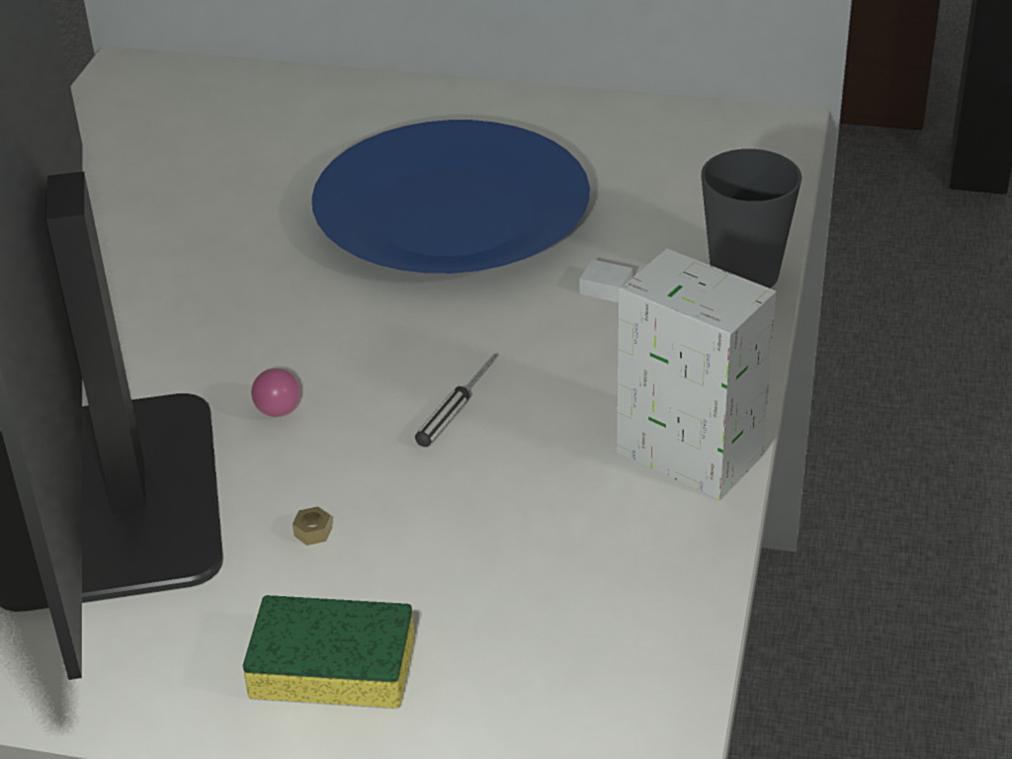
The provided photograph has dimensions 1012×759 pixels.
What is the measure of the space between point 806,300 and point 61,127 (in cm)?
89.4

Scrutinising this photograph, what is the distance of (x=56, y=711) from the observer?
4.101 feet

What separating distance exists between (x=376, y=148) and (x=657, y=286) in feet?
1.682

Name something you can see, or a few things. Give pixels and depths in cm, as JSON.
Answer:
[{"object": "plate", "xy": [451, 196], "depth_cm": 172.5}, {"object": "sponge", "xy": [329, 651], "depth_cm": 124.1}]

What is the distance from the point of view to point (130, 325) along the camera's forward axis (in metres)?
1.588

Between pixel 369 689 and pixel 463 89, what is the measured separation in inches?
32.74

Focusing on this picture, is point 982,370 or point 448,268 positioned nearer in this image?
point 448,268

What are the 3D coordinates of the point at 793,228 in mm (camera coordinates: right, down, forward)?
(264, -138, 1673)

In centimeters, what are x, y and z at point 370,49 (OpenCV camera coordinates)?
(-14.3, -34.6, 191.1)

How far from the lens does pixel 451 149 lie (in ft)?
5.827

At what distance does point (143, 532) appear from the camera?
137.1cm

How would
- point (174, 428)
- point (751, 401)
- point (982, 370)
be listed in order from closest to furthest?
point (751, 401)
point (174, 428)
point (982, 370)

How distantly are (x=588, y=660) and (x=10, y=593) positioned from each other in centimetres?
42.3

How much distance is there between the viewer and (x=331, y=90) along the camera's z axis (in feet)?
6.210

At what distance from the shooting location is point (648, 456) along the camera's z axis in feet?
4.651

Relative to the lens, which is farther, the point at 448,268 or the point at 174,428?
the point at 448,268

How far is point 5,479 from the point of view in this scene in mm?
1421

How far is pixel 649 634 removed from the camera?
1.289 metres
